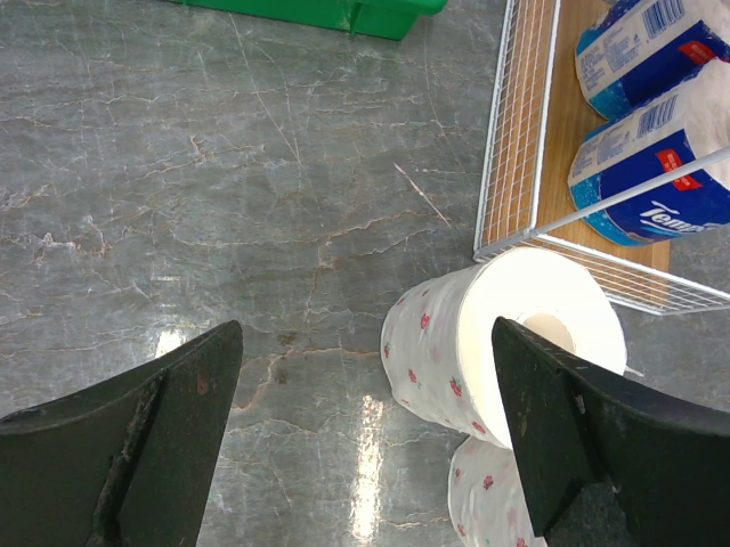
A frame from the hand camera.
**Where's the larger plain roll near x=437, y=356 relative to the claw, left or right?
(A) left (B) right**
B

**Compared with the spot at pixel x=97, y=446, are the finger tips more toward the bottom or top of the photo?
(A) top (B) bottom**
A

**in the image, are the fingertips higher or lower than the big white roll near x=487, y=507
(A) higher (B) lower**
A

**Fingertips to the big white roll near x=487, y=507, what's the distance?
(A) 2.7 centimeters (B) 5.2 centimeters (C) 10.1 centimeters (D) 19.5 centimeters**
D

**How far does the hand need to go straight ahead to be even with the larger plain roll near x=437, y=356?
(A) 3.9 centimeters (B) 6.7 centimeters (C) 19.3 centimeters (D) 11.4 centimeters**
A

